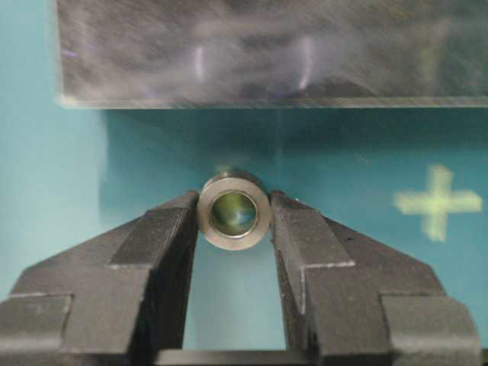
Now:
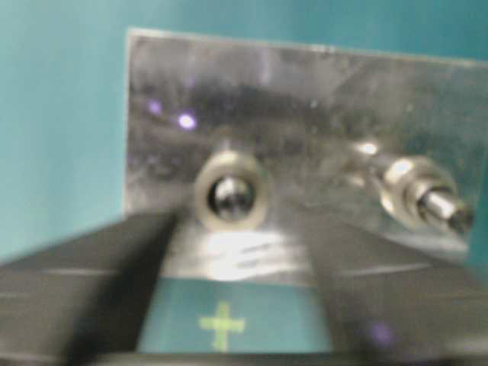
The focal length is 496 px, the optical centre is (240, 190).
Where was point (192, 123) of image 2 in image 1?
out of view
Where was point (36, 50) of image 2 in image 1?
out of view
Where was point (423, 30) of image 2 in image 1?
out of view
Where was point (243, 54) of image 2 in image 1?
out of view
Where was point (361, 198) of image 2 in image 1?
out of view
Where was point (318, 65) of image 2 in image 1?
out of view
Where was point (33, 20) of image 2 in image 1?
out of view
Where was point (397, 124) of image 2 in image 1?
out of view
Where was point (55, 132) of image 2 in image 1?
out of view
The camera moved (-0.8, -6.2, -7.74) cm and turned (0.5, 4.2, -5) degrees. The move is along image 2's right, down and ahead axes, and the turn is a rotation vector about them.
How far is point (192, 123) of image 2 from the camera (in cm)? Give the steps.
In image 1: out of view, so can't triangulate
Estimated depth: about 19.6 cm
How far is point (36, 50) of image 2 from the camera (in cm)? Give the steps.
In image 1: out of view, so can't triangulate
Estimated depth: about 20.9 cm
